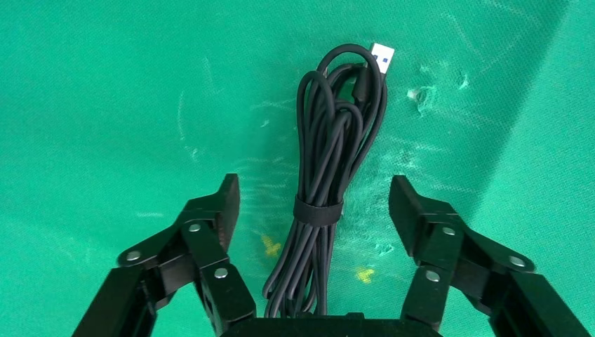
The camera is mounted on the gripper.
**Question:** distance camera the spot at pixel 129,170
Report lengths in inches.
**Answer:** 7.8

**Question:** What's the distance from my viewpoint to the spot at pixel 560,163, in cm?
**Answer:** 16.6

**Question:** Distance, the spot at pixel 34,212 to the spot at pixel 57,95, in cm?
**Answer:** 8.8

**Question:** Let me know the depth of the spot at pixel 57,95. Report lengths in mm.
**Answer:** 191

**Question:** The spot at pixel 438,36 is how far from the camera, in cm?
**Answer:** 15.8

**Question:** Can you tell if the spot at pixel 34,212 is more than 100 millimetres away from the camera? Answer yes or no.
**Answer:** Yes

